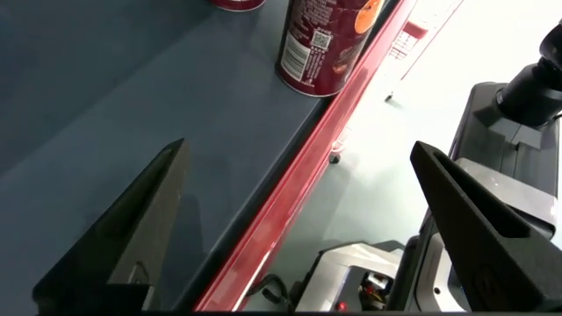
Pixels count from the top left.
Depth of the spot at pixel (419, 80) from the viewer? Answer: 170.4cm.
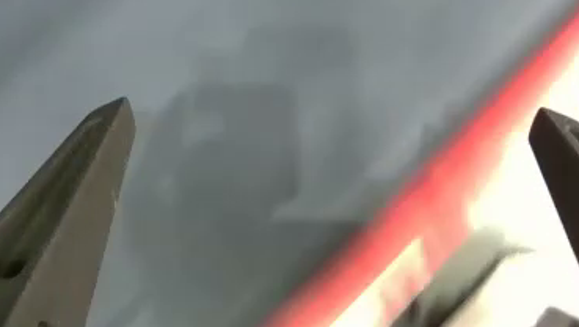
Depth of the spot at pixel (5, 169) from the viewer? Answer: 20.1cm.
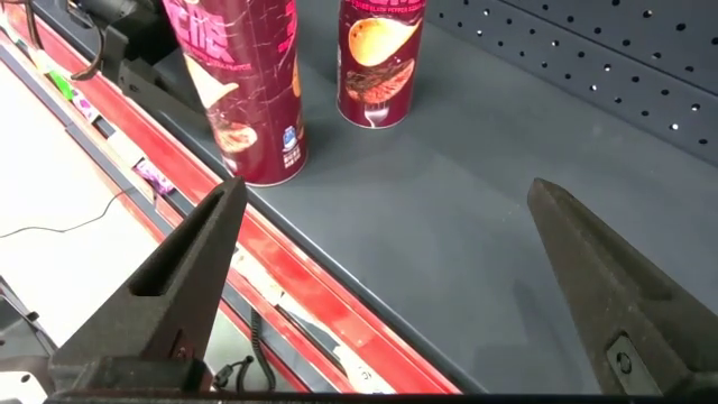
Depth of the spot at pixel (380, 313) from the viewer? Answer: 22.7cm.
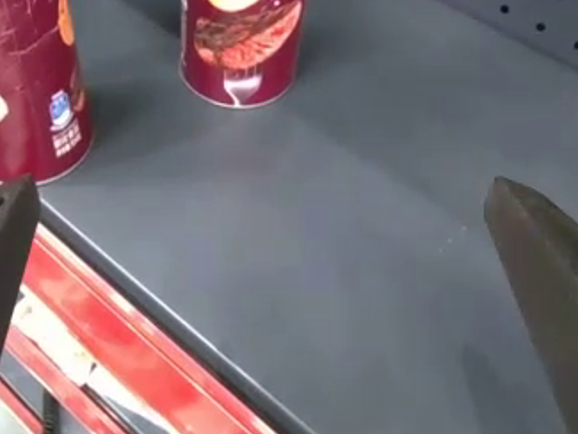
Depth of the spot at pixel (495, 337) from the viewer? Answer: 26.4cm.
